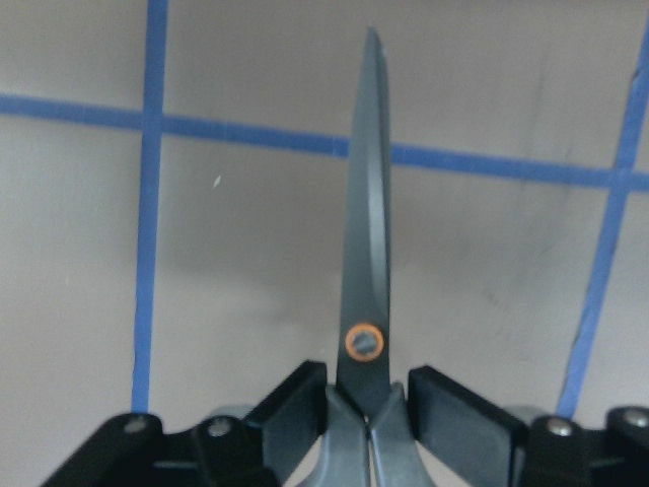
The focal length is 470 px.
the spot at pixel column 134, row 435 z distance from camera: 10 centimeters
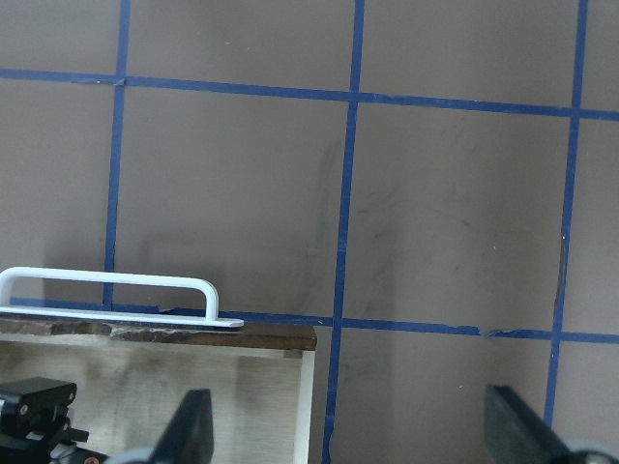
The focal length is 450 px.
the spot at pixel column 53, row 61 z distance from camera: 47 centimeters
